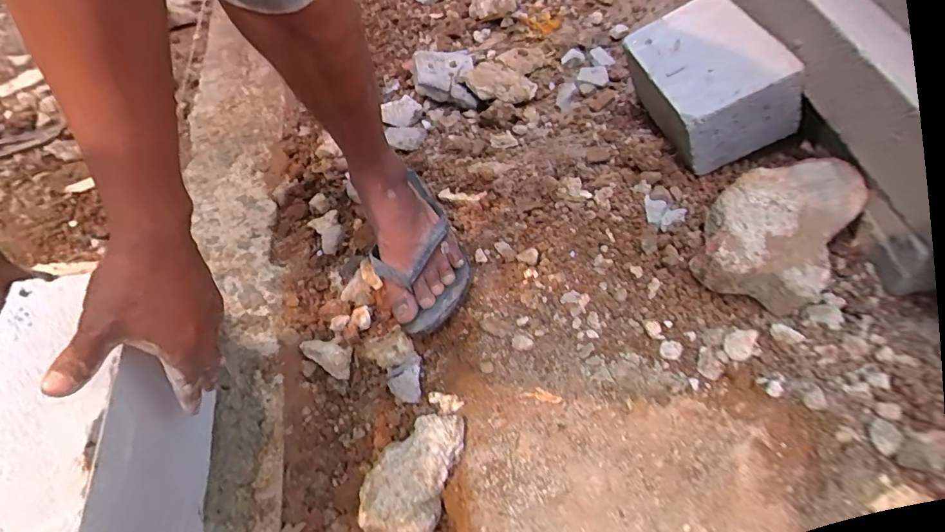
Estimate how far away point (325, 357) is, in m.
0.566
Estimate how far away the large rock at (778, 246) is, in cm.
50.1
